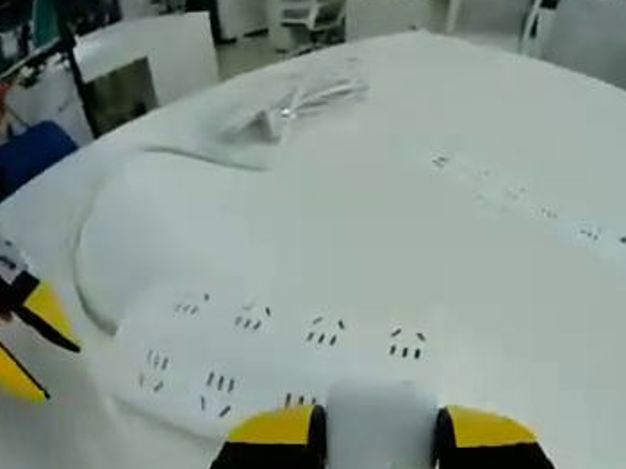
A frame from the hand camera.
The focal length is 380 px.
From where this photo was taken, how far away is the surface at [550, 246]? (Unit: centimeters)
19.9
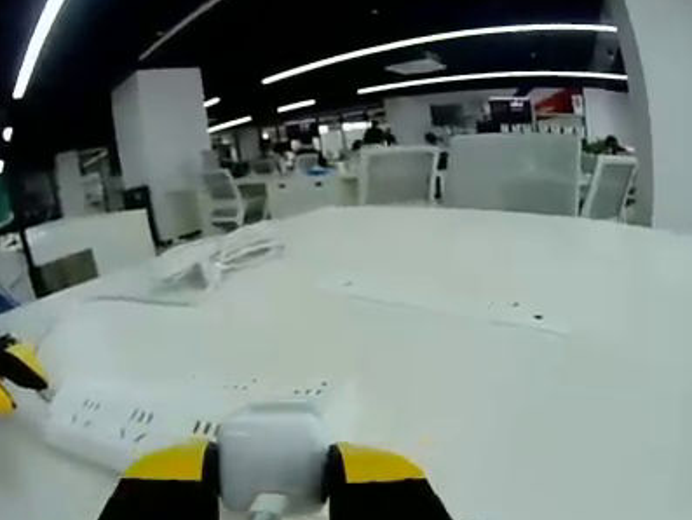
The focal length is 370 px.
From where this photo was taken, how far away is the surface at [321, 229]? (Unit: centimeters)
82.2
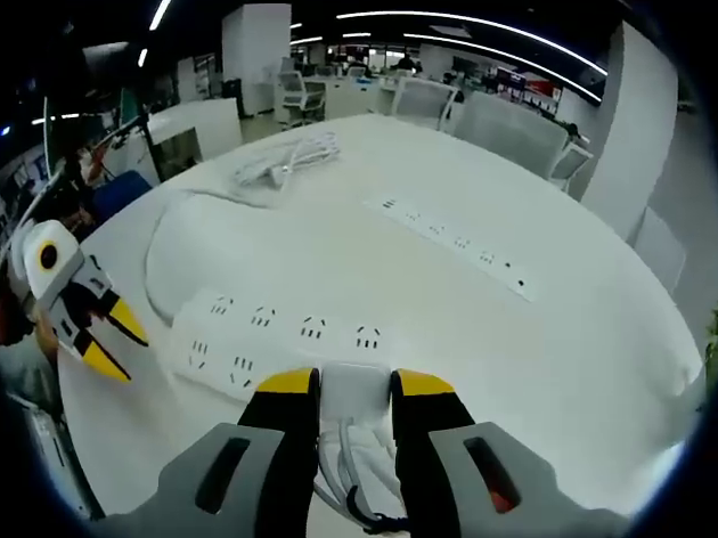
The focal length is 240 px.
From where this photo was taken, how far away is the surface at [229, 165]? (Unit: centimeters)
34.6
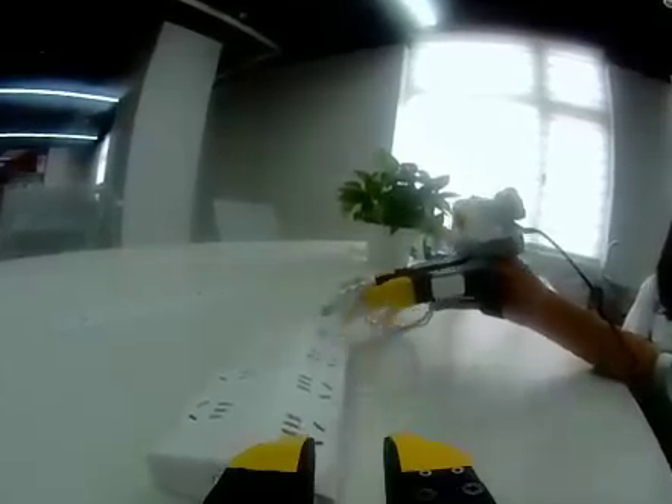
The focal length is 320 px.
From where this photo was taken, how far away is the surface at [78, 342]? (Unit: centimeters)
22.1
